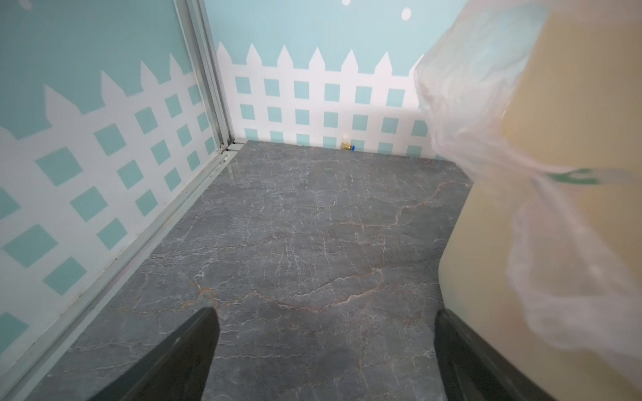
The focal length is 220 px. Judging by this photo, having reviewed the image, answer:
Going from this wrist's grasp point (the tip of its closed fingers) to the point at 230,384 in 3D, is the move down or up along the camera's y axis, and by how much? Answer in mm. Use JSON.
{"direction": "down", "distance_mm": 88}

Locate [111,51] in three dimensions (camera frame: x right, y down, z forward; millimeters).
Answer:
(-263, -165, 276)

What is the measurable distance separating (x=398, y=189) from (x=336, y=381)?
26.1 cm

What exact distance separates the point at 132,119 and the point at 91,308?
227mm

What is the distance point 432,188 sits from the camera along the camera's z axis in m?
0.37

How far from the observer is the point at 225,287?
233 mm

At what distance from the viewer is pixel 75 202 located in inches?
10.09

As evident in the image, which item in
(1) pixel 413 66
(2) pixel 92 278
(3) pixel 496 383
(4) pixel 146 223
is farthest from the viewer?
(1) pixel 413 66

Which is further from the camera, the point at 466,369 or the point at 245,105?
the point at 245,105

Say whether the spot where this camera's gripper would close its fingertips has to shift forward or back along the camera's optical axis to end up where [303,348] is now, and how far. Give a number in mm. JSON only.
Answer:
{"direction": "forward", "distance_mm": 99}

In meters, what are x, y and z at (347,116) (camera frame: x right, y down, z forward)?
(0.048, -0.147, 0.453)

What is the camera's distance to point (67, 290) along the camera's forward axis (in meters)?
0.26

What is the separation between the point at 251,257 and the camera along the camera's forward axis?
0.26 metres

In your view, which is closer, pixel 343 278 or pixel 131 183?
pixel 343 278

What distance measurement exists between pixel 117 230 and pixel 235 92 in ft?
0.99

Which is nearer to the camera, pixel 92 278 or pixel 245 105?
pixel 92 278

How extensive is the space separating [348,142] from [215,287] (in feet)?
1.18

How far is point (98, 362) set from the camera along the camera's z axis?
0.18 m

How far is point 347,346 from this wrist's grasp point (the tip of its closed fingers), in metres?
0.13

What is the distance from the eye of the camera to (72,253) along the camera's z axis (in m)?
0.26

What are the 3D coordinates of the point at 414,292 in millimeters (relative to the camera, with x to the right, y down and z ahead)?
(94, 96, 235)

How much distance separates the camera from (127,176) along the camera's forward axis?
31.4 cm

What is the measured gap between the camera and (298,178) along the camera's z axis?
37.8 centimetres

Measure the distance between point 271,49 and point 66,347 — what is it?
440 millimetres

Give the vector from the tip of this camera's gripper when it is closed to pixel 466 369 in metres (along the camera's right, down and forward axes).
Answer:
(0.046, 0.003, -0.023)

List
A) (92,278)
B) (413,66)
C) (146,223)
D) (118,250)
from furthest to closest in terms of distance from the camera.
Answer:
(413,66) → (146,223) → (118,250) → (92,278)

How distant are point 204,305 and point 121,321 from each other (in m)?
0.07
